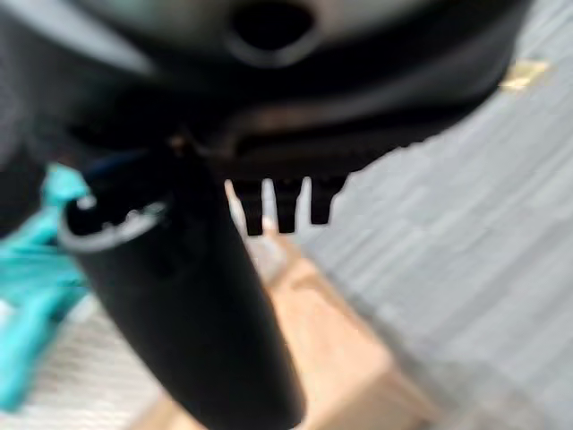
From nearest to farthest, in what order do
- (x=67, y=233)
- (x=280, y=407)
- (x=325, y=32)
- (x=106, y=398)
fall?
1. (x=325, y=32)
2. (x=67, y=233)
3. (x=280, y=407)
4. (x=106, y=398)

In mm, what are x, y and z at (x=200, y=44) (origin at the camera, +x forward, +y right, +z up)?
(55, -17, 37)

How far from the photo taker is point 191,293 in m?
0.08

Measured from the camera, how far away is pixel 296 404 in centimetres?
13.1

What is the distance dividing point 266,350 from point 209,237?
56 millimetres

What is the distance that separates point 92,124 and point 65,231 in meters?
0.04

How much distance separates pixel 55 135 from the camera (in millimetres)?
62

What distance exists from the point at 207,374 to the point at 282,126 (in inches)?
3.59

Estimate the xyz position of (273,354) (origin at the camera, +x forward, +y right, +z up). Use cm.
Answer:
(11.3, -0.5, -5.4)

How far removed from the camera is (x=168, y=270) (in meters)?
0.08

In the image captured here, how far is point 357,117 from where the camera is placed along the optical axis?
61 millimetres

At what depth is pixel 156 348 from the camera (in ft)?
0.29

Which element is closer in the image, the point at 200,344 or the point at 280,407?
the point at 200,344

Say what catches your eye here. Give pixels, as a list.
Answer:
- stand [332, 331]
- teal clothes [35, 270]

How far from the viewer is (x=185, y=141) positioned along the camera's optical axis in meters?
0.07

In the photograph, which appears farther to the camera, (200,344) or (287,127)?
(200,344)

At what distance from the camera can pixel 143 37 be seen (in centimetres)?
5.5
